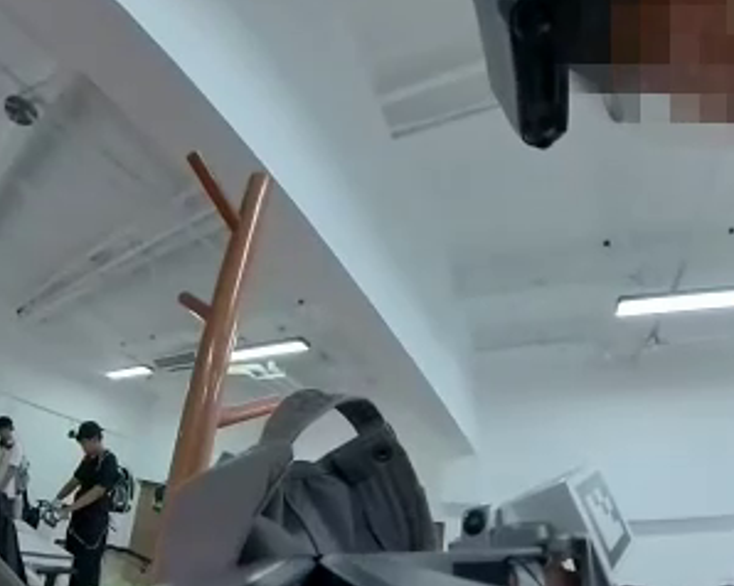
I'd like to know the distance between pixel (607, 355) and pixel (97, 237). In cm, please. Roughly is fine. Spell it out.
Five hundred fifty-one centimetres.
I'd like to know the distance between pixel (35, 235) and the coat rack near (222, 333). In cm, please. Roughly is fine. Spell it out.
Four hundred forty-five centimetres.
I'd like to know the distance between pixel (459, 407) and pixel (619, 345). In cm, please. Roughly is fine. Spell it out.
Two hundred thirty-four centimetres.
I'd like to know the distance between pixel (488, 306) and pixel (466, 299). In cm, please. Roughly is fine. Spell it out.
Twenty-nine centimetres.
